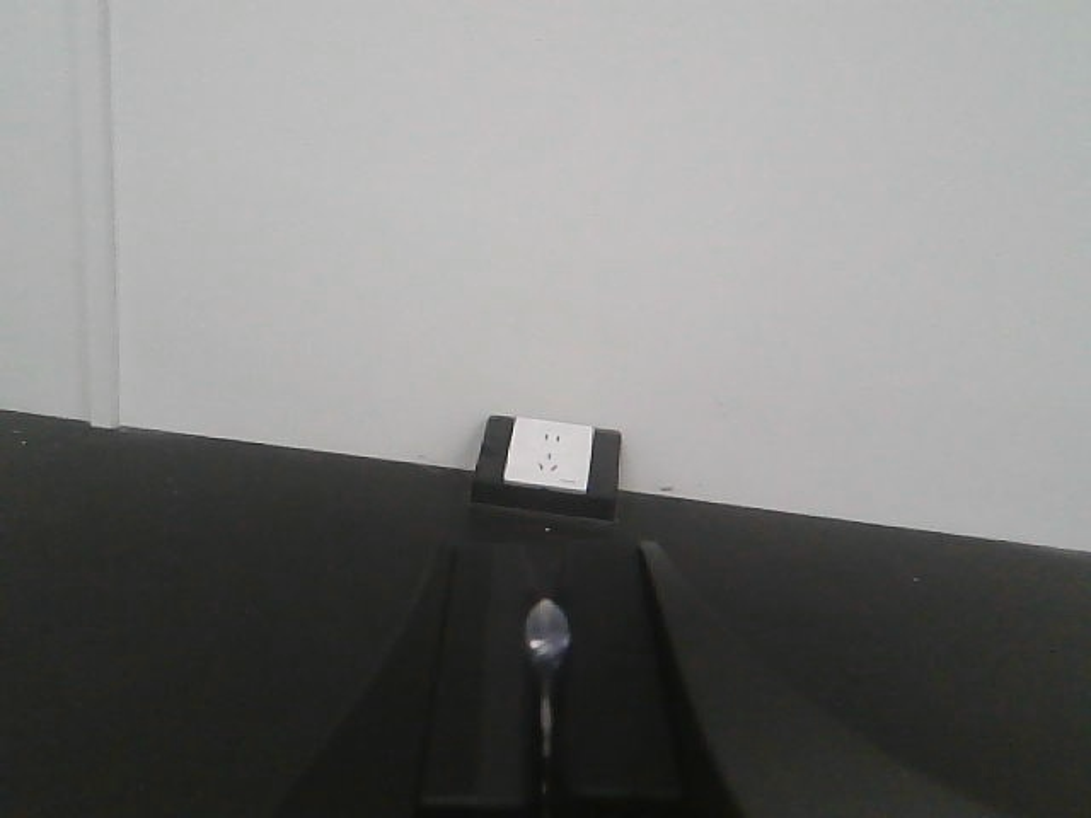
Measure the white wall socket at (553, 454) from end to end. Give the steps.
Physical size ~ 8.5 cm
Edge pixels: (509, 448), (590, 460)
Size in pixels = sqrt((590 - 509)**2 + (460 - 448)**2) = 82 px
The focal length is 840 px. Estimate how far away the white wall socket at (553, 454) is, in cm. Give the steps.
Depth = focal length * physical size / size in pixels = 840 * 8.5 / 82 = 87.1 cm
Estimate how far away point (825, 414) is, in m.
0.885
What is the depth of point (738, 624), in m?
0.673
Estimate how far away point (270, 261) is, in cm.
89.3
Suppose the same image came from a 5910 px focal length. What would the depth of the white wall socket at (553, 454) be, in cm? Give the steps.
Depth = focal length * physical size / size in pixels = 5910 * 8.5 / 82 = 612.6 cm
